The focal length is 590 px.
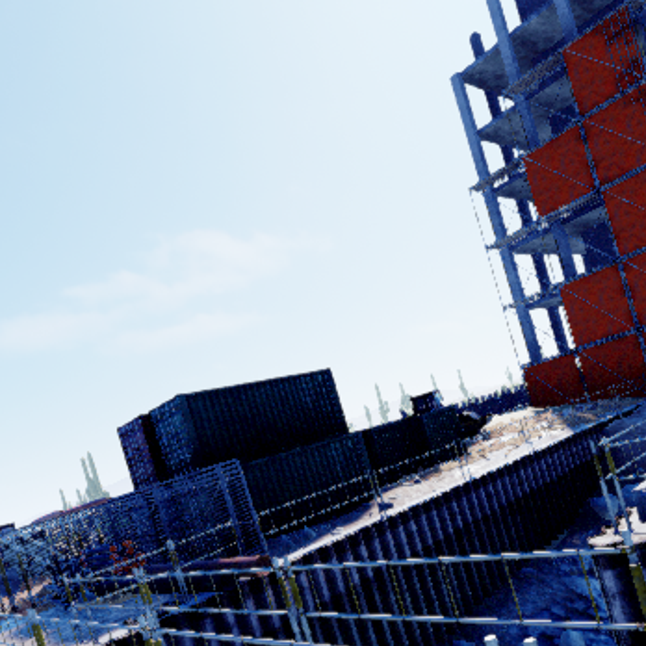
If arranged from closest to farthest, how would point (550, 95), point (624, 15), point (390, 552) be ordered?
point (390, 552)
point (624, 15)
point (550, 95)

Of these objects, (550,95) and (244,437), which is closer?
(244,437)

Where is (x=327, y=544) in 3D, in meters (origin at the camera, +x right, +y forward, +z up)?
(0.13, 14.68, -5.74)

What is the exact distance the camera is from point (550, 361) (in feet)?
116

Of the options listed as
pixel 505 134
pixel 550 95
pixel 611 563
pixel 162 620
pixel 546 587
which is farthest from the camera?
pixel 505 134

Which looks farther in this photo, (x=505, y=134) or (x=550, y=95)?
(x=505, y=134)

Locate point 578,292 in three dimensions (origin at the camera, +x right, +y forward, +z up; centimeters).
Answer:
(1508, 3394, 173)

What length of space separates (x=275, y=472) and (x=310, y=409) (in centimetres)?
372

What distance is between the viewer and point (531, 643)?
212 centimetres

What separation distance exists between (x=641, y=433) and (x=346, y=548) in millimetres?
16720

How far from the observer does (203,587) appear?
12.7 meters

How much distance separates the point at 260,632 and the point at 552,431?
1800 centimetres

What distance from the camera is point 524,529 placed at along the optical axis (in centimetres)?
1925

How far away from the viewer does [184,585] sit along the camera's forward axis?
12.5 metres

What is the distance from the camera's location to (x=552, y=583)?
56.9 feet

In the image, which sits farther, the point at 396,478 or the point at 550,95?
the point at 550,95

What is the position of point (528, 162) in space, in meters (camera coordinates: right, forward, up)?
(12.41, 36.21, 9.30)

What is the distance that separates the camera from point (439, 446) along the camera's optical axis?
84.1 feet

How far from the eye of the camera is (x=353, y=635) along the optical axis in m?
13.8

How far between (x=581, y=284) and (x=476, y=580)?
22.3 m

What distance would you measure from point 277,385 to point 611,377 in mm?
21422

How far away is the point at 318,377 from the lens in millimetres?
22443

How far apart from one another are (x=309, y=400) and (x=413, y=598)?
8.55 meters
